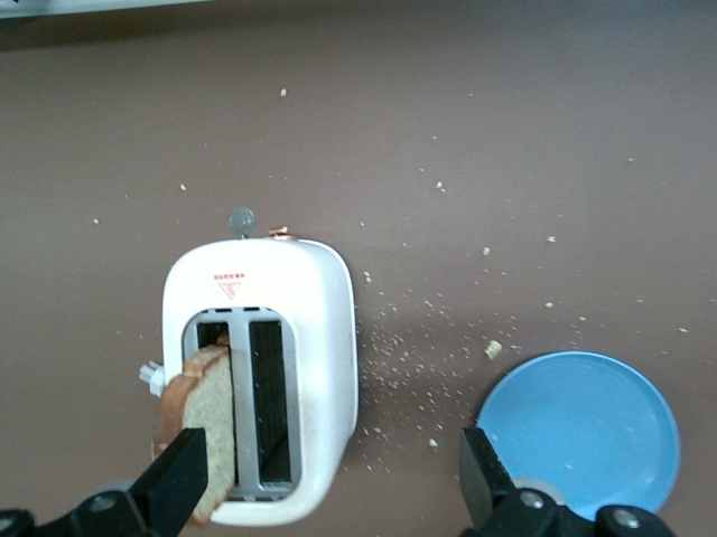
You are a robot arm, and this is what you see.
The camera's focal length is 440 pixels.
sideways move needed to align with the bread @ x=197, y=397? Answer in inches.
4 in to the left.
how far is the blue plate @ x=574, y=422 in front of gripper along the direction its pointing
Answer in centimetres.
About 28 cm.
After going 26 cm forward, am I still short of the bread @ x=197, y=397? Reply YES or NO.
NO.
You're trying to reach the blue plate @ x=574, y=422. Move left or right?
Right.
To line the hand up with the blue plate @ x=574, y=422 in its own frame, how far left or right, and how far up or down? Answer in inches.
9 in to the right, 5 in down.
